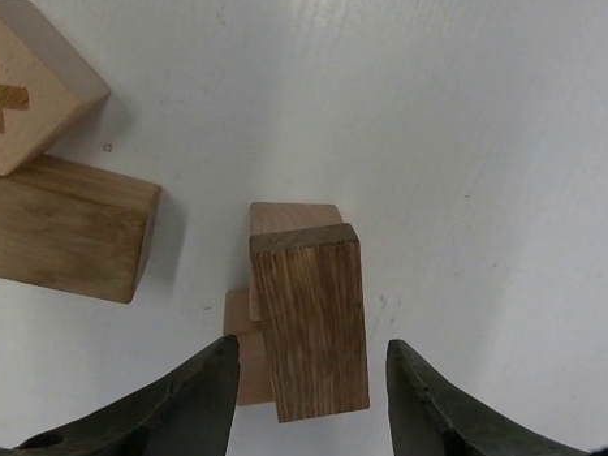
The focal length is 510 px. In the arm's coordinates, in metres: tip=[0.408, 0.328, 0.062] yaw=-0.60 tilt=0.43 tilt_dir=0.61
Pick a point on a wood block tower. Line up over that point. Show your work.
Wood block tower: at (309, 295)
Where the gripper would land: (311, 349)
Offset right in the image ≈ -0.001 m
Offset up in the image ≈ 0.019 m
Image right, in the arm's axes = (cos(yaw), sin(yaw)) = (cos(-0.60), sin(-0.60)) = (0.825, -0.565)
Image up, in the arm's axes = (-sin(yaw), cos(yaw)) = (0.565, 0.825)
Move = offset right × image right + offset up × image up = -0.001 × (0.825, -0.565) + 0.019 × (0.565, 0.825) = (0.010, 0.016) m
New position = tip + move = (0.408, 0.328) + (0.010, 0.016) = (0.418, 0.344) m
Distance to move = √(0.010² + 0.016²) = 0.019 m
Lined up already (within 0.02 m)? 0.019 < 0.02, so yes
